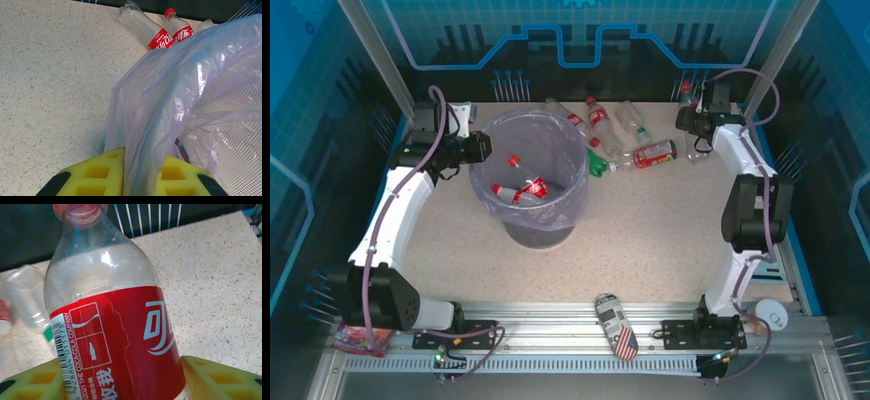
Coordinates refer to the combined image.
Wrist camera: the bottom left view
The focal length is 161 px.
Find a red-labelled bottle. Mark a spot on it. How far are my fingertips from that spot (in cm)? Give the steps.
Where the fingertips would meet: pixel (134, 363), depth: about 9.3 cm
Red-labelled bottle: pixel (119, 334), depth: about 6.1 cm
Ahead = object depth - fingertip depth = 6.1 - 9.3 = -3.2 cm
Right of the fingertips: about -0.6 cm
Down from the fingertips: about -2.3 cm
Total distance = sqrt(ahead^2 + right^2 + down^2) = sqrt((-3.2)^2 + (-0.6)^2 + (-2.3)^2) = 4.0 cm
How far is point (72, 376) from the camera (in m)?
0.060
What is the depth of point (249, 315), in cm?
23.8
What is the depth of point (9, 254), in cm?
30.6
